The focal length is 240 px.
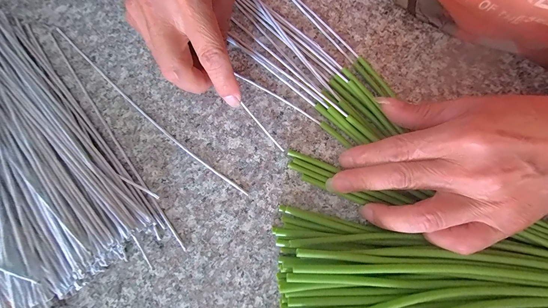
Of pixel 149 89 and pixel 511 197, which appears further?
pixel 149 89

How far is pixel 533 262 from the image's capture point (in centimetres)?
16.4

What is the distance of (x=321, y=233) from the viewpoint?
0.187 meters

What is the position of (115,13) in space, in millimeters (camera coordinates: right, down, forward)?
(-161, -143, 247)

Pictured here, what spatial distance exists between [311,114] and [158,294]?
0.197 metres

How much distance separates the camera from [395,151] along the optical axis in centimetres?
17.5

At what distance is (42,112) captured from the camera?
20.8 centimetres

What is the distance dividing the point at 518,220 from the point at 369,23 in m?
0.207

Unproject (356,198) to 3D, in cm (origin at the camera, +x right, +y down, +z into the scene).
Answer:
(7.0, 3.8, 20.5)

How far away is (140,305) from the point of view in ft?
0.625

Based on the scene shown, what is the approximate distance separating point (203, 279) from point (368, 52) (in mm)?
255

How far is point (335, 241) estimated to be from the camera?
7.12 inches

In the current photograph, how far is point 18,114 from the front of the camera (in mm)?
200

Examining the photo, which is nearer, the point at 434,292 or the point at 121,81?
the point at 434,292

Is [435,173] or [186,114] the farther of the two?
[186,114]

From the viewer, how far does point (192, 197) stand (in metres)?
0.209

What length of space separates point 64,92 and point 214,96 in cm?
13.9

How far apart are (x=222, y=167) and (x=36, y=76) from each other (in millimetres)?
190

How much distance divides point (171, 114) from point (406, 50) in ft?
0.777

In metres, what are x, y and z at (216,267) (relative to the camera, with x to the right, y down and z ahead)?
(-0.047, 0.092, 0.197)

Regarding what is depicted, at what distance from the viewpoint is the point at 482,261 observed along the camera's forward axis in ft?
0.551

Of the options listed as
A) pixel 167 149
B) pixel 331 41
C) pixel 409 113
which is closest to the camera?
pixel 409 113

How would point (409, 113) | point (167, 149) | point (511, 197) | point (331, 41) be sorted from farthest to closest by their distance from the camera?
point (331, 41), point (167, 149), point (409, 113), point (511, 197)
